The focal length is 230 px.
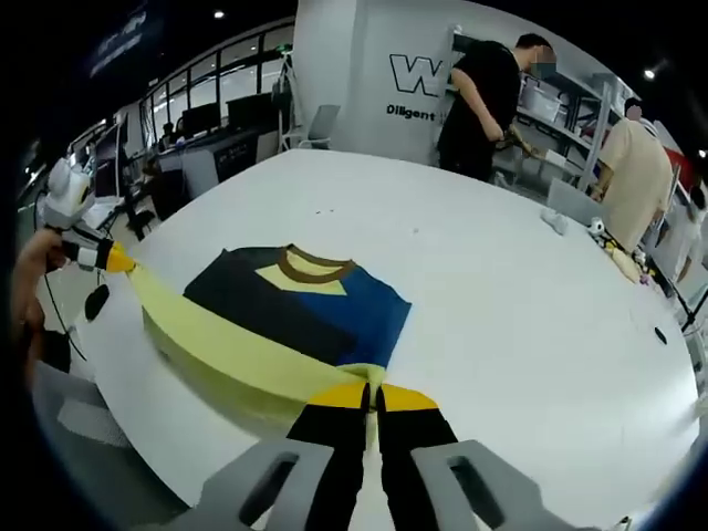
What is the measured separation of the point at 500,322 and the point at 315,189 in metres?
0.572

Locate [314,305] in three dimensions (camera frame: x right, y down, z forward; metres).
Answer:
(-0.073, 0.041, 0.324)

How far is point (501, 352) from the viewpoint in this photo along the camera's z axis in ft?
0.940

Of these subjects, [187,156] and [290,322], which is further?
[187,156]

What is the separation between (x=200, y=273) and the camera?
34.2 cm

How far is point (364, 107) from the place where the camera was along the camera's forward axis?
2.053m

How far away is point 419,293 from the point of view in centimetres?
36.2

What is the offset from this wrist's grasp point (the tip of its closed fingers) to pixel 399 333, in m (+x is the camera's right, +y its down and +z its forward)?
(0.033, 0.019, 0.171)

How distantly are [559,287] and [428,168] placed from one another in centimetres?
70.7

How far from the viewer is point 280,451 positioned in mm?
50

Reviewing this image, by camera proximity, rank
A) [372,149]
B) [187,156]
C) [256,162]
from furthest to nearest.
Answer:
[372,149], [256,162], [187,156]

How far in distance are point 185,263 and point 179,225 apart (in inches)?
8.35

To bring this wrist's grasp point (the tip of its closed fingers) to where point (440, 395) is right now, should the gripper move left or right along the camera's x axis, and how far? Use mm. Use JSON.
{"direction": "right", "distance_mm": 78}

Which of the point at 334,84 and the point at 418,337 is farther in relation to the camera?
the point at 334,84

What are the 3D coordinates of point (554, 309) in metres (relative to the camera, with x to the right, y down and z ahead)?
(0.377, 0.065, 0.353)

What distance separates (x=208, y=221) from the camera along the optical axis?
491 mm

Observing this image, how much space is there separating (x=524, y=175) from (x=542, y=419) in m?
2.144

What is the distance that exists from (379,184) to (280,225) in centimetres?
35.7

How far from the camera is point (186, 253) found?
0.395 metres

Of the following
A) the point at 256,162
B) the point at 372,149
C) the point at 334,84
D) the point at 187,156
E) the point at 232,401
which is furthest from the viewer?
the point at 372,149

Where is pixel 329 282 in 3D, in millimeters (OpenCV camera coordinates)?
(-58, 9, 360)

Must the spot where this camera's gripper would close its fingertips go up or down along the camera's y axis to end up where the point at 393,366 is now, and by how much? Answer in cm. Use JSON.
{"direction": "down", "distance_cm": 5.5}

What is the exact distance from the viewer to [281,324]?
0.296m

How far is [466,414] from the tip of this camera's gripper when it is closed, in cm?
17.9

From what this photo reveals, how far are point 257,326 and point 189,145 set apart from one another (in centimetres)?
252.4

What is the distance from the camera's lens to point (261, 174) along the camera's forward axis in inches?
29.09

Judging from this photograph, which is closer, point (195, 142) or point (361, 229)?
point (361, 229)
